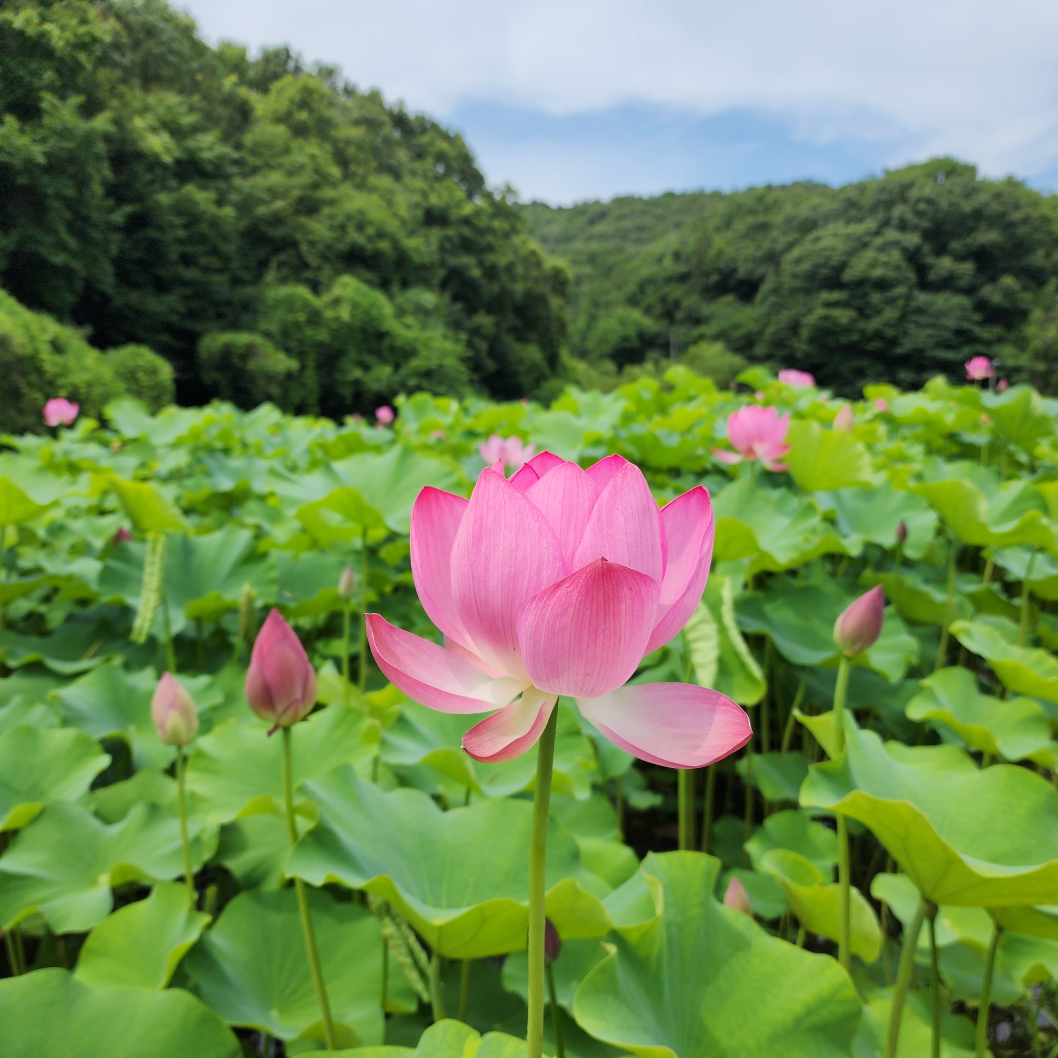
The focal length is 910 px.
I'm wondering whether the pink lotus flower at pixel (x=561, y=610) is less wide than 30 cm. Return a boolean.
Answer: true
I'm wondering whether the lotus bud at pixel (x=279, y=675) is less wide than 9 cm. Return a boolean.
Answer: true
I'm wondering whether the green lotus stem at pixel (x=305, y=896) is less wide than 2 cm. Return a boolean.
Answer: true
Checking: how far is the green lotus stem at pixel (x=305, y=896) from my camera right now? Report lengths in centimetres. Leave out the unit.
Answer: 79.1
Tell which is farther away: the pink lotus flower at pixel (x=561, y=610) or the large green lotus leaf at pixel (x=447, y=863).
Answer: large green lotus leaf
